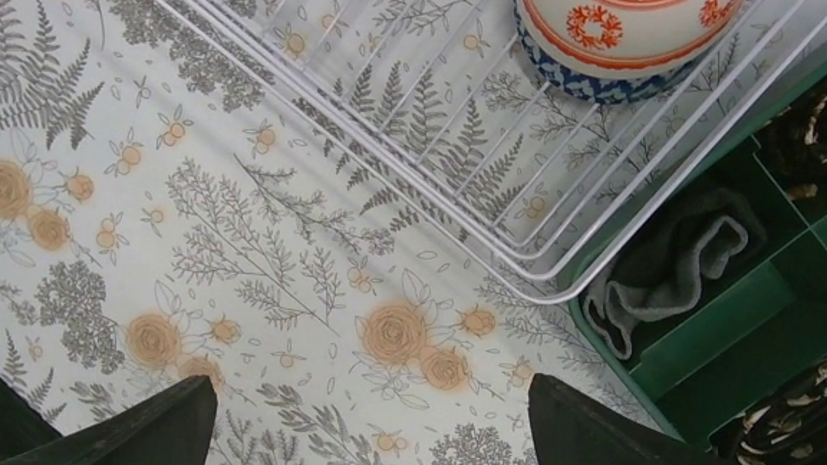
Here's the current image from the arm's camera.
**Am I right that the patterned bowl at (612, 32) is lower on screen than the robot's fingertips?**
No.

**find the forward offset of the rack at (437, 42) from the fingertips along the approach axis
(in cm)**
About 26.7 centimeters, forward only.

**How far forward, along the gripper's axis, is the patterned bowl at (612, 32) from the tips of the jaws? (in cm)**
Around 18.9 centimeters to go.

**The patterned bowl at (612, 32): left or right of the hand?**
Easy: right.

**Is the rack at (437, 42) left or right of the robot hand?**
Going by the photo, right.

